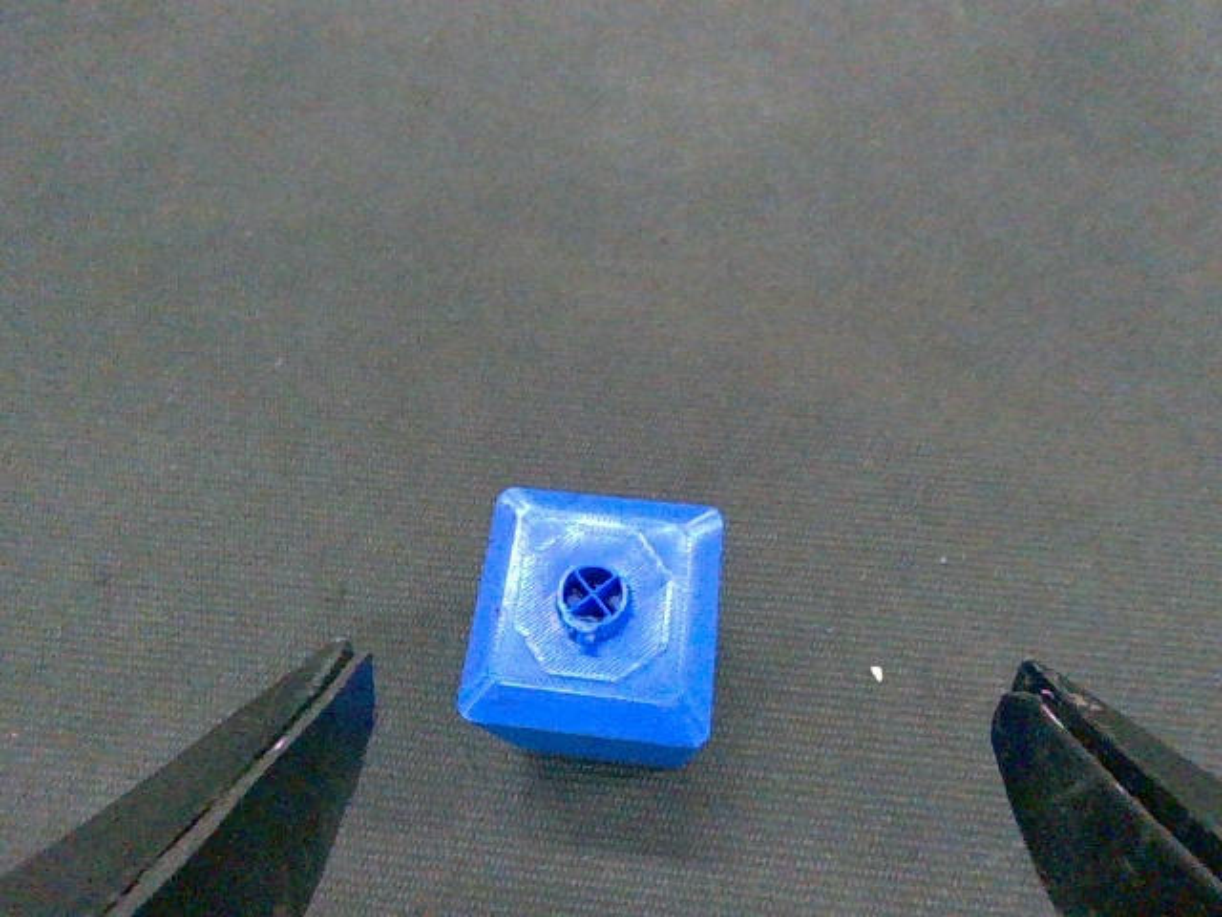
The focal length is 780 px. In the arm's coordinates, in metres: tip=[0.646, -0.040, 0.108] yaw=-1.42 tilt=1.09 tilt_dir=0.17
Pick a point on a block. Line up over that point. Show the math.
Block: at (596, 627)
Going straight down, the gripper lands at: (687, 720)
Offset right in the image ~ -0.015 m
Offset up in the image ~ 0.014 m
Image right, in the arm's axes = (cos(yaw), sin(yaw)) = (cos(-1.42), sin(-1.42)) = (0.150, -0.989)
Image up, in the arm's axes = (-sin(yaw), cos(yaw)) = (0.989, 0.150)
Move = offset right * image right + offset up * image up = -0.015 * (0.150, -0.989) + 0.014 * (0.989, 0.150) = (0.012, 0.017) m
New position = tip + move = (0.646, -0.040) + (0.012, 0.017) = (0.658, -0.023) m
Length of the move = sqrt(0.012**2 + 0.017**2) = 0.021 m
Lined up before moving (within 0.02 m)? 0.021 >= 0.02, so no
